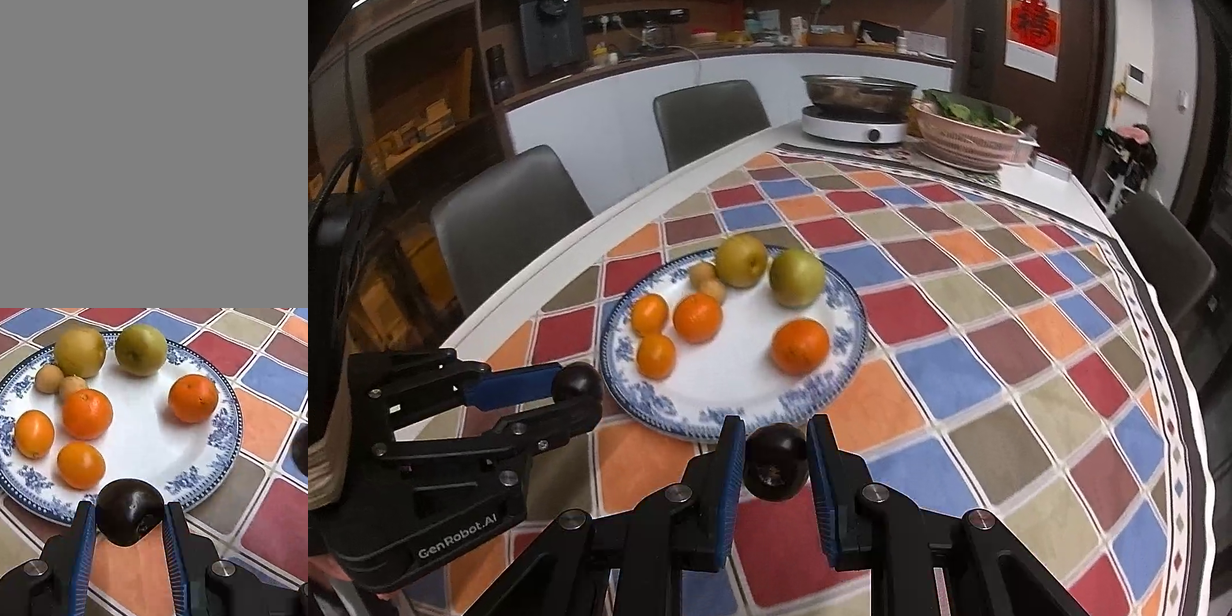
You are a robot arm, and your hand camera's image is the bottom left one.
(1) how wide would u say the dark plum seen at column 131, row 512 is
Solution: 2.8 centimetres
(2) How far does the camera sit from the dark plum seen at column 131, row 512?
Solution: 11.6 centimetres
